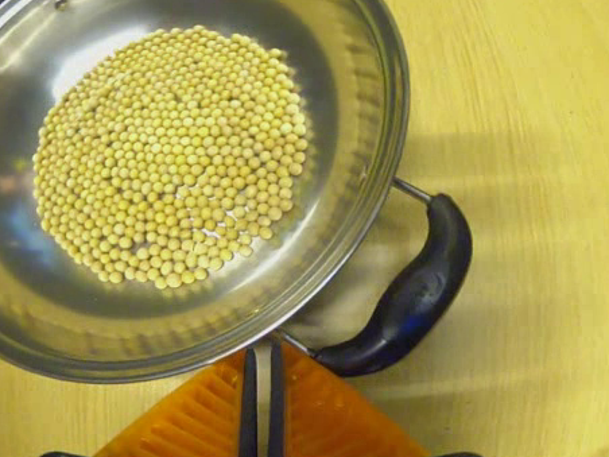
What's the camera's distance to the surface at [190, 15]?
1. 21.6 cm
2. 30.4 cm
1.
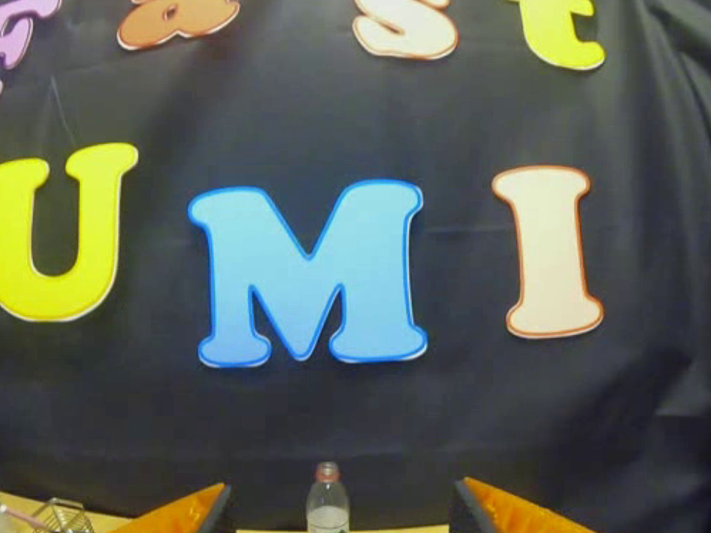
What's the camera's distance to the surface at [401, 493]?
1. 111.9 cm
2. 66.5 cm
2.
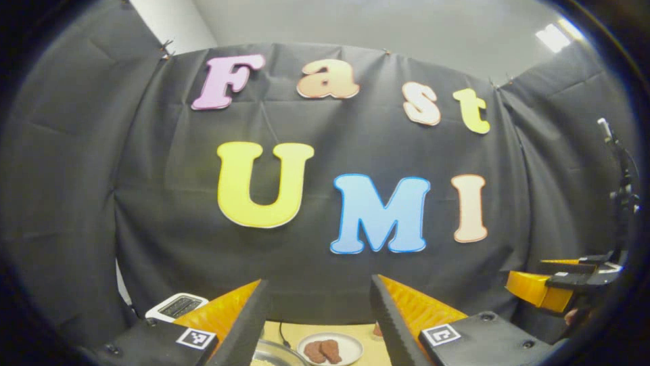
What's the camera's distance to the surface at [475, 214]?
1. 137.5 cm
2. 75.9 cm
2.
